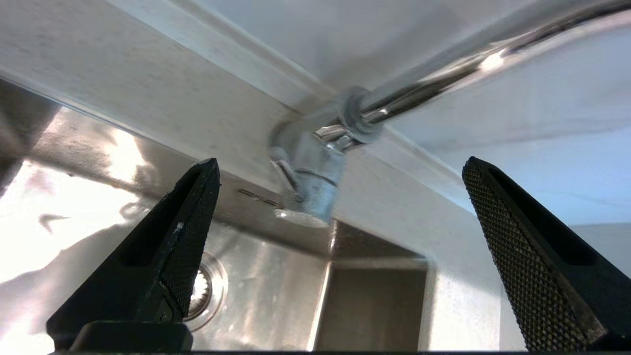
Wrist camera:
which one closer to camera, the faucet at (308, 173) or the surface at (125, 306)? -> The surface at (125, 306).
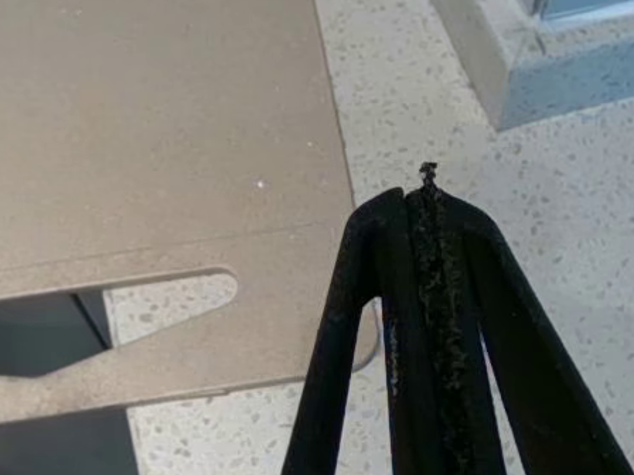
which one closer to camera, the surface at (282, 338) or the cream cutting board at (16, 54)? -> The surface at (282, 338).
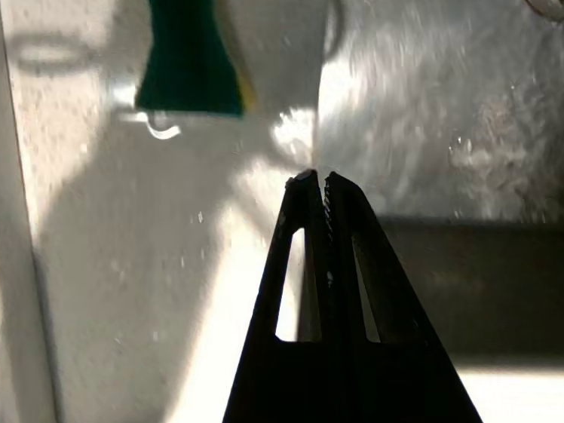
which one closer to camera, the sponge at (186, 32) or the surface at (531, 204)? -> The sponge at (186, 32).
